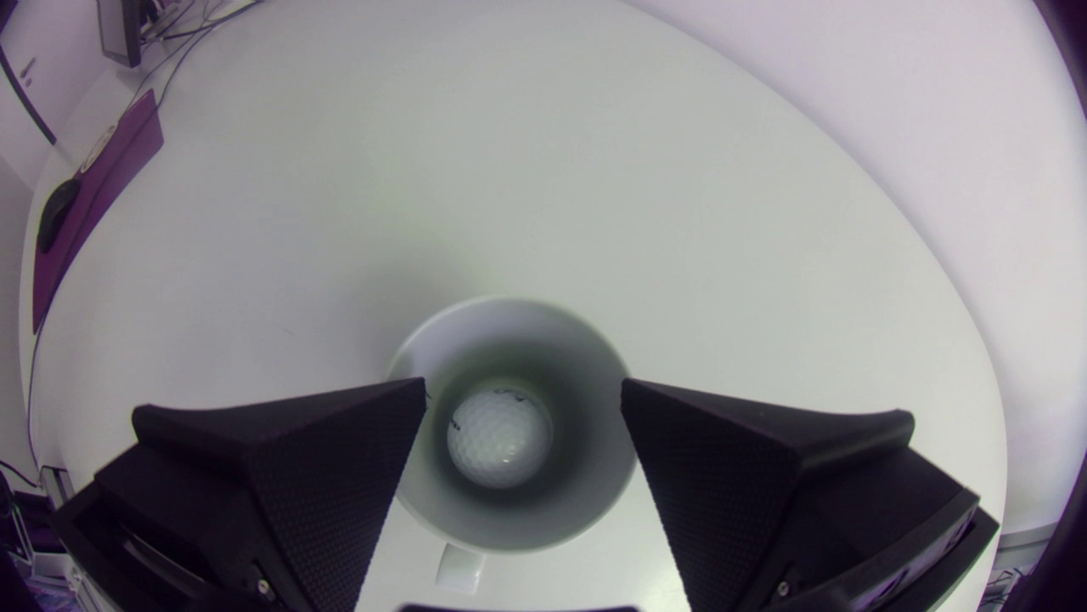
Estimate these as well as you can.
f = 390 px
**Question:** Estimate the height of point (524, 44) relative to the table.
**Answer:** 0.0 cm

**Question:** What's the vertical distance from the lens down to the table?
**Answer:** 21.7 cm

